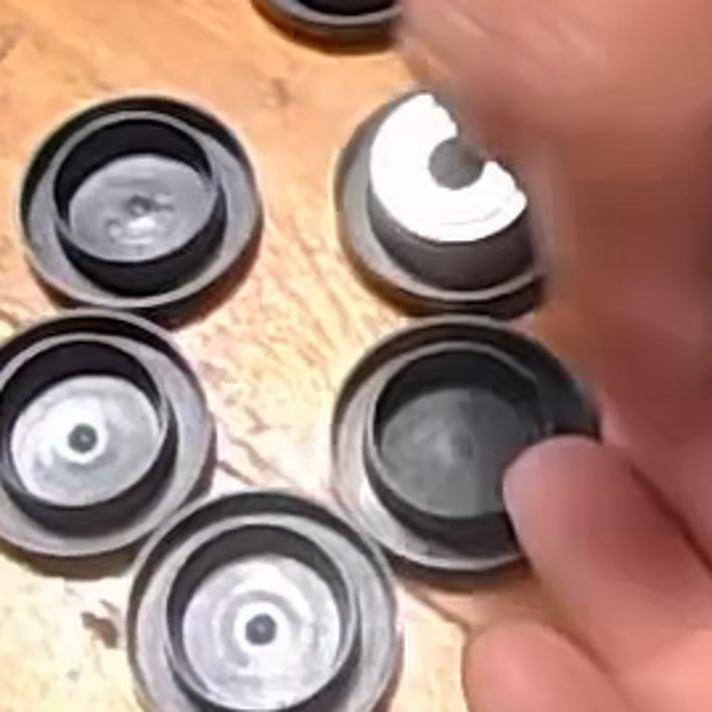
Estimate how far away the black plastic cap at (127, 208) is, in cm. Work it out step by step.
Edge pixels: (19, 208), (262, 208)
Physical size: about 3.4 cm
Size in the image = 262 - 19 = 243 px
Focal length: about 1680 px
Distance = focal length * physical size / size in the image = 1680 * 3.4 / 243 = 23.5 cm
